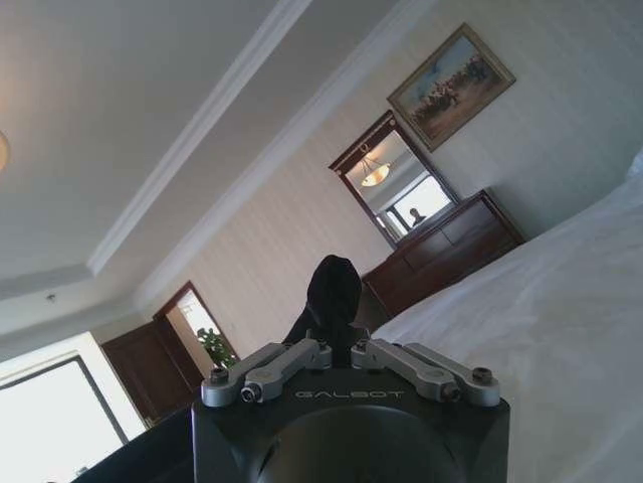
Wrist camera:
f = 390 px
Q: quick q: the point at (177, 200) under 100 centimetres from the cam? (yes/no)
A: no
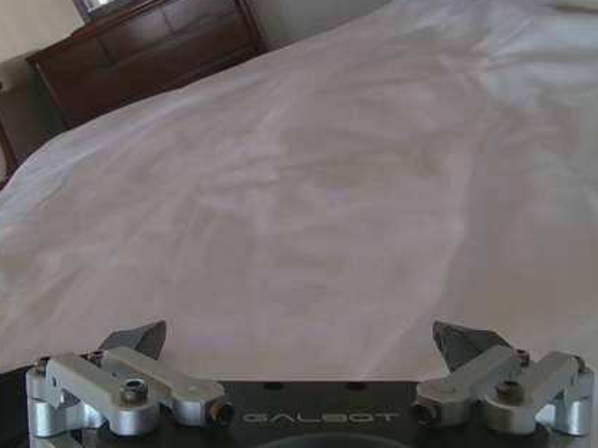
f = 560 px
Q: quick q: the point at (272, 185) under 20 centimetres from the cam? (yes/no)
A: no
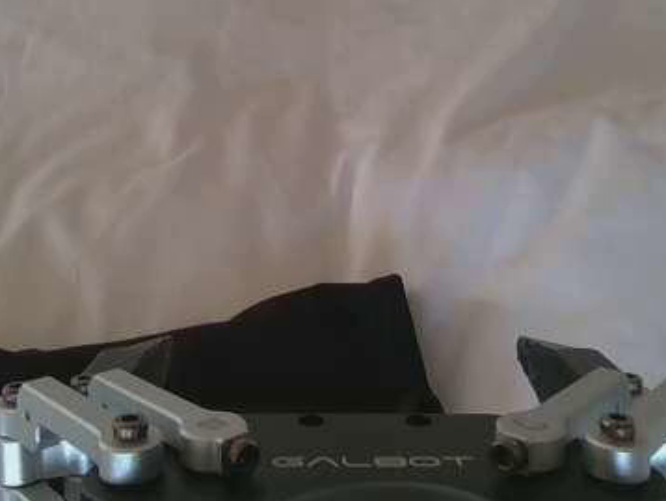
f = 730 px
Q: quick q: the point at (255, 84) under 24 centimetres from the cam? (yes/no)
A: no
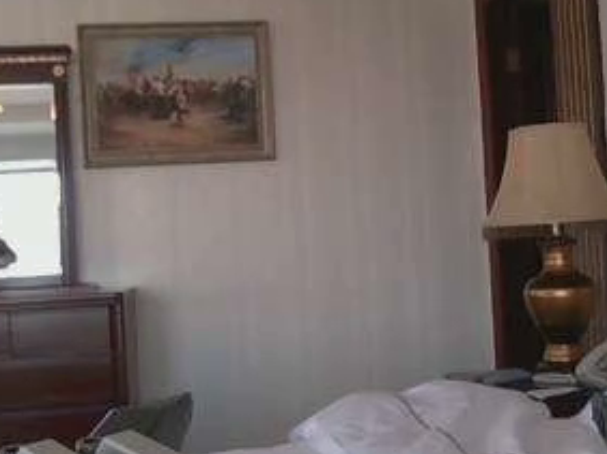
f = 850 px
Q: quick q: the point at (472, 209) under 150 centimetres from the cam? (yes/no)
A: no
